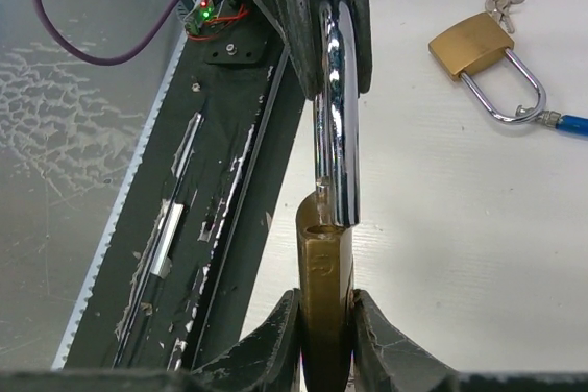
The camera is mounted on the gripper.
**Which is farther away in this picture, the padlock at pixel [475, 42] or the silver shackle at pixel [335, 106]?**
padlock

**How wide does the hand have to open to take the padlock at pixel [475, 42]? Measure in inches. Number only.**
1.9

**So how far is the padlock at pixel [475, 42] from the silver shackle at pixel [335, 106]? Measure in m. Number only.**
0.295

